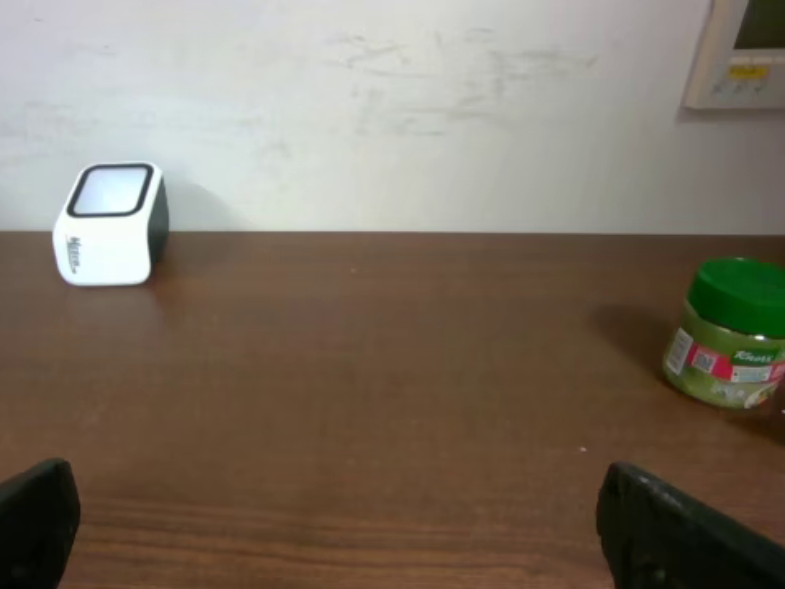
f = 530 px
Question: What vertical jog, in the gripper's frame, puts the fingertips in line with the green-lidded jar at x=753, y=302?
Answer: Go 6.5cm down.

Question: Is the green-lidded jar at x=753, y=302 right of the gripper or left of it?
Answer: Right, judging by the image.

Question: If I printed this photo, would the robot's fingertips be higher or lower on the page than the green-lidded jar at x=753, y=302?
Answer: In the photo, the robot's fingertips appear lower than the green-lidded jar at x=753, y=302.

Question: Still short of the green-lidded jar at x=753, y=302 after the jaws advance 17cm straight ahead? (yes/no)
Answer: yes

